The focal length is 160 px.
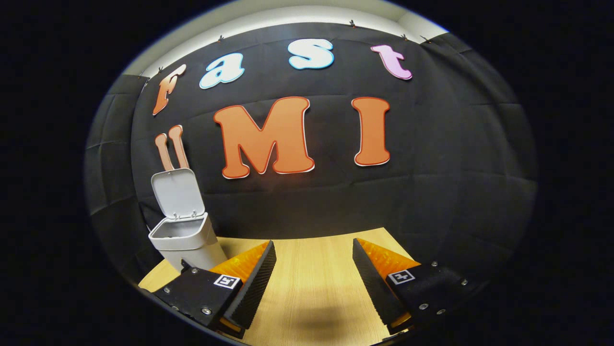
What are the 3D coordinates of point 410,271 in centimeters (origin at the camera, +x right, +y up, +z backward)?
(6.2, -6.4, -6.0)

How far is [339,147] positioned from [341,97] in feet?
0.65

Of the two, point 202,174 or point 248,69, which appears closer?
point 248,69

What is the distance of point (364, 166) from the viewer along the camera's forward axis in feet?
1.75

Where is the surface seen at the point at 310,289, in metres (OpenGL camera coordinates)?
(0.009, -0.408, -0.373)

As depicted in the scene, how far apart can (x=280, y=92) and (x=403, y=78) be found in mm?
486

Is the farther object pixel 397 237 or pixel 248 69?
pixel 397 237

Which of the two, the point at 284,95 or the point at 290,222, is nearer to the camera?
the point at 284,95

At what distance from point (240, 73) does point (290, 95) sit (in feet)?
0.80

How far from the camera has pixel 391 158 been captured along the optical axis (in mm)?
519

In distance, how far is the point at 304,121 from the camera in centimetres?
48.3

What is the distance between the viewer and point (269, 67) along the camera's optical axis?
41.6 centimetres

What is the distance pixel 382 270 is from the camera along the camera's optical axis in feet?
0.25

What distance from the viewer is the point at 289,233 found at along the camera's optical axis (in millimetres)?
651

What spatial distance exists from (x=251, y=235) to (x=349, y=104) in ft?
2.45

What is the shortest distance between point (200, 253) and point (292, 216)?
394mm

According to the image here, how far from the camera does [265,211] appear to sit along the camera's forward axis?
606 millimetres

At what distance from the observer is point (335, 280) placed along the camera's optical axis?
1.321 feet

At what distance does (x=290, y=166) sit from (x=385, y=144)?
0.36m

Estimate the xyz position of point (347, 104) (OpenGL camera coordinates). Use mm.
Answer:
(136, 280, -457)

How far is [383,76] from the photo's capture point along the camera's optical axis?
0.41 m
